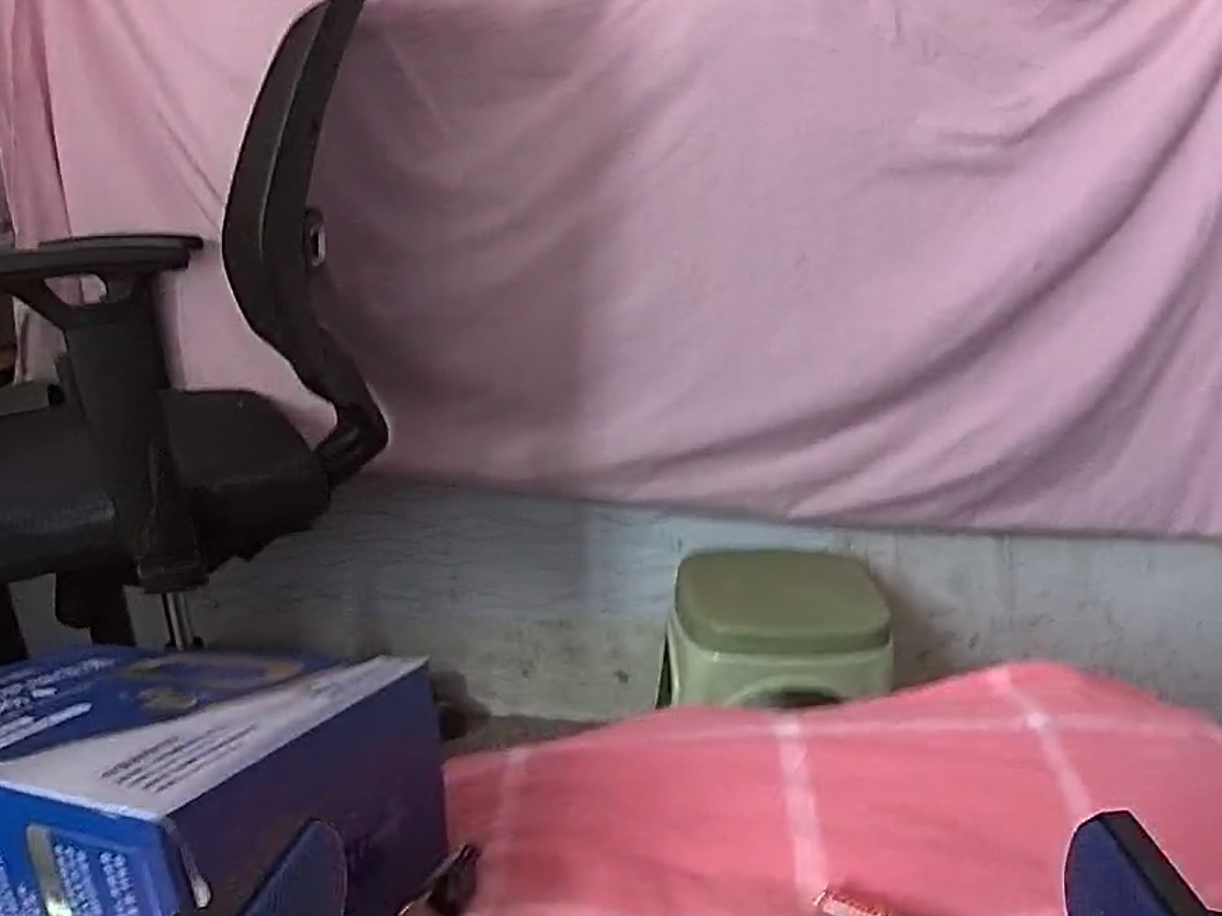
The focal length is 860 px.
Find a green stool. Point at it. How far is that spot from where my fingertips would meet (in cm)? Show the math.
Where the fingertips would meet: pixel (693, 798), depth ≈ 13.1 cm
Green stool: pixel (779, 631), depth ≈ 88.6 cm
Forward = object depth − fingertip depth = 88.6 − 13.1 = 75.5 cm
Right of the fingertips ≈ 8.8 cm
Down from the fingertips ≈ 2.4 cm
Distance = √(forward² + right² + down²) = √(75.5² + 8.8² + 2.4²) = 76.0 cm
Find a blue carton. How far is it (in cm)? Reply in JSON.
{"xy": [28, 814], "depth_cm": 15.0}
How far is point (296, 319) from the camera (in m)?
0.628
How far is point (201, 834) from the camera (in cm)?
15.6
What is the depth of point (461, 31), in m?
0.831
